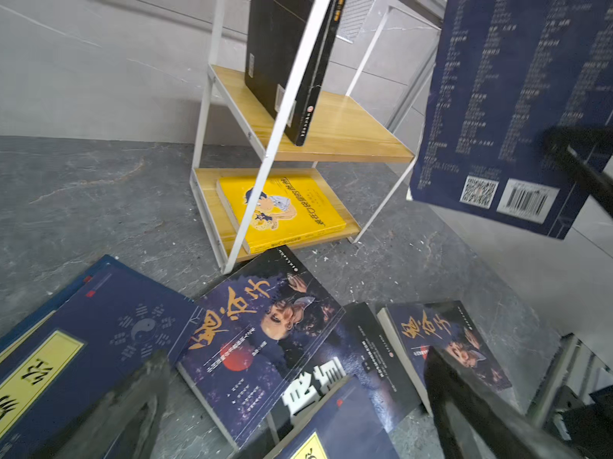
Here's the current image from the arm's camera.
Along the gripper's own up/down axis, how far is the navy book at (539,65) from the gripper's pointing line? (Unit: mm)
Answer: About 97 mm up.
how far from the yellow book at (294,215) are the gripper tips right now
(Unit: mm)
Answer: Around 368 mm to the yellow book at (294,215).
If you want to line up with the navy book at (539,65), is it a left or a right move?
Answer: The answer is right.
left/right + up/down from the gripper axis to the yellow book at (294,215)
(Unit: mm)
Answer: The gripper should go 5 mm left and 113 mm down.
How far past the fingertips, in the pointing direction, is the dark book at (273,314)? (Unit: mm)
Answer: Estimated 191 mm.
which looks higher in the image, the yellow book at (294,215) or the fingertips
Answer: In the image, the yellow book at (294,215) appears higher than the fingertips.
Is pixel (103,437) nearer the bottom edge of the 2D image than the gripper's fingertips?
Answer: Yes.
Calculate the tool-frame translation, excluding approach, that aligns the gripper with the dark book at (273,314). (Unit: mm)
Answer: The sideways and vertical offset from the gripper's axis to the dark book at (273,314) is 32 mm left and 173 mm down.
